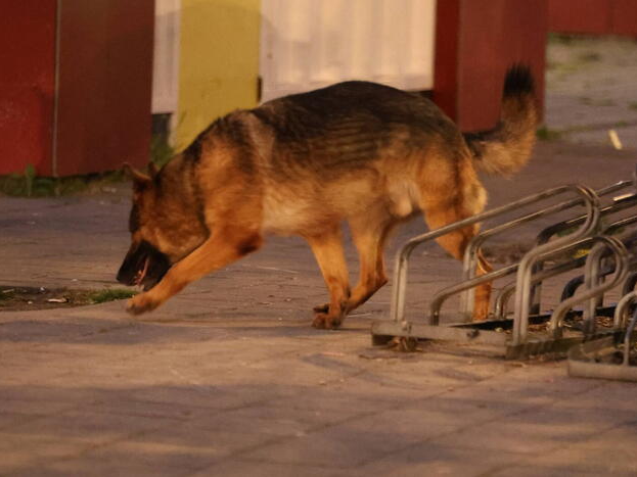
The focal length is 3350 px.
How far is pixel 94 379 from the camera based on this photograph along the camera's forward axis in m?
12.8

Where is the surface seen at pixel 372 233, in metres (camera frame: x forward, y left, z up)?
(16.44, -0.27, 0.03)

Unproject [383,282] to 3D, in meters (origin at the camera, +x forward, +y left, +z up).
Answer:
(16.41, -0.32, -0.22)

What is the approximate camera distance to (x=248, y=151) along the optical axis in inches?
615

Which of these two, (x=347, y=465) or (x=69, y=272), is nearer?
(x=347, y=465)

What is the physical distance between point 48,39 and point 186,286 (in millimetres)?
7505

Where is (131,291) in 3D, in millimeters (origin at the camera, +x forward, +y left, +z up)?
(17466, 976, -277)

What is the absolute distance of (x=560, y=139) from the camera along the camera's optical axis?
35.1m

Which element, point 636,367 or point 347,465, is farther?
point 636,367

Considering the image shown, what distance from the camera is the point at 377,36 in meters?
33.0

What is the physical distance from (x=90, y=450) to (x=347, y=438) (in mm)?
947

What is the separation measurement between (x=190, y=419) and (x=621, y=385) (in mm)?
2127

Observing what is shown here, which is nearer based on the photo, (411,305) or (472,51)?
(411,305)

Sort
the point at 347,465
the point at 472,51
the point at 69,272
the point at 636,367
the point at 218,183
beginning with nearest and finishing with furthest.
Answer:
the point at 347,465 < the point at 636,367 < the point at 218,183 < the point at 69,272 < the point at 472,51

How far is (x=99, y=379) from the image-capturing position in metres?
12.8

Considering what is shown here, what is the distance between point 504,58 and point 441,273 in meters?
15.4

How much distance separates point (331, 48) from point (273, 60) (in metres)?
1.79

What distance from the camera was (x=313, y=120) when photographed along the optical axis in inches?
625

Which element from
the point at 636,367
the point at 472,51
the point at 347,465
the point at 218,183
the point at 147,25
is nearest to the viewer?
the point at 347,465

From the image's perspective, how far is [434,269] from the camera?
19.9 metres

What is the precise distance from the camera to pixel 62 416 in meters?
11.6

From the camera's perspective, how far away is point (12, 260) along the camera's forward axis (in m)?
19.4

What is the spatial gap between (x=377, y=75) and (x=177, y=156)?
16.8 meters
